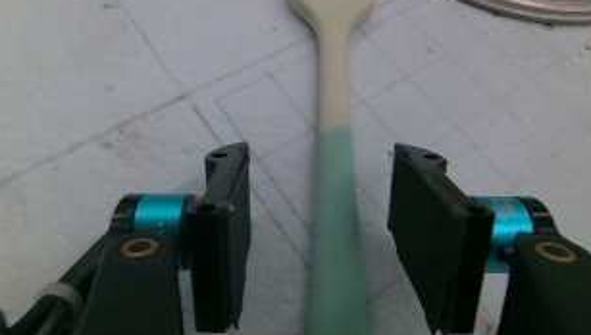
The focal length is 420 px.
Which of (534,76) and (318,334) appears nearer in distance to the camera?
(318,334)

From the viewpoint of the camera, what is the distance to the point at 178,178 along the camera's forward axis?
0.379ft

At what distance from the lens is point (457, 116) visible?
13.7 centimetres

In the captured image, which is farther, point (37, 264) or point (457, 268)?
point (37, 264)

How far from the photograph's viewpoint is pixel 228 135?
12.4 centimetres

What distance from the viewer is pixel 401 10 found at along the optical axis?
0.158 meters

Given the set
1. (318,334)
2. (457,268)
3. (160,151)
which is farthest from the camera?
(160,151)

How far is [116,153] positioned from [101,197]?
0.54 inches

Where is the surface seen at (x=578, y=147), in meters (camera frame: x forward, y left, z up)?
(0.137, -0.091, 0.007)

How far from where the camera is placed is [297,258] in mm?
109

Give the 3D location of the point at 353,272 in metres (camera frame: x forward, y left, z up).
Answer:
(0.106, -0.014, -0.026)

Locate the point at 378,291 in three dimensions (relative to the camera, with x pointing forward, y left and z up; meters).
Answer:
(0.108, -0.021, -0.032)

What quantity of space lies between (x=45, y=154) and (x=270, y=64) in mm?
73

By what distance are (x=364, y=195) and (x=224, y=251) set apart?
62 mm

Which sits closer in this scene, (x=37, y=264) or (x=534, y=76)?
(x=37, y=264)

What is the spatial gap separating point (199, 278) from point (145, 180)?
5.5 cm

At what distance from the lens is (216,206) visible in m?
0.065

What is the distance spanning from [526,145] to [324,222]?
73 mm

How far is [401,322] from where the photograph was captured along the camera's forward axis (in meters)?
0.105

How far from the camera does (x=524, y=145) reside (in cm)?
13.4

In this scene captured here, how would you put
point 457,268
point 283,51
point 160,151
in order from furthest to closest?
point 283,51, point 160,151, point 457,268

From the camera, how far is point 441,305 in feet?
0.237

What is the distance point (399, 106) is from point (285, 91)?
3.7 centimetres
